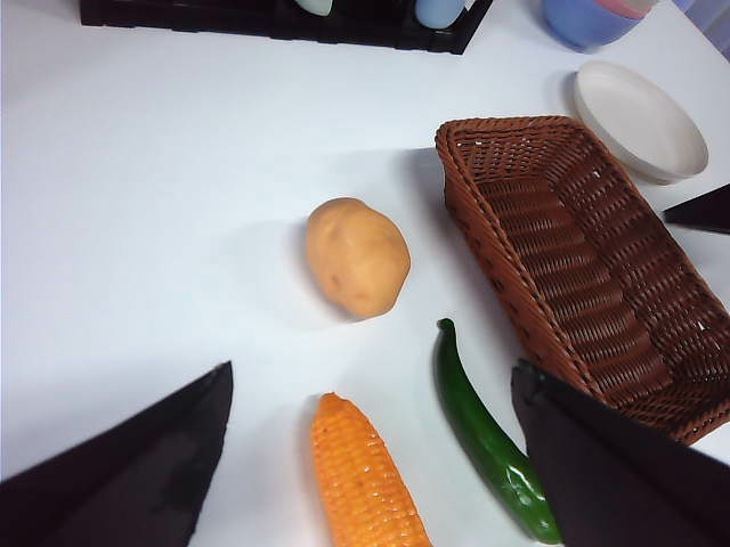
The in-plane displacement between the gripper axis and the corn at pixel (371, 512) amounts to 0.0 in left and 5.2 in down.
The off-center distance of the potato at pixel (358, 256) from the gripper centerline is 0.4 in left.
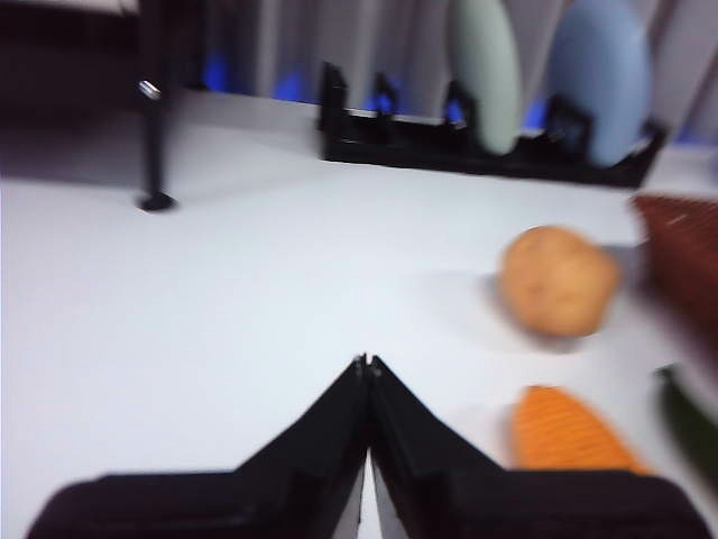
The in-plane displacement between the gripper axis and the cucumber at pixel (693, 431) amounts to 6.9 in right and 4.2 in down.
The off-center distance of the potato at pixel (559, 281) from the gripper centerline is 4.5 in right.
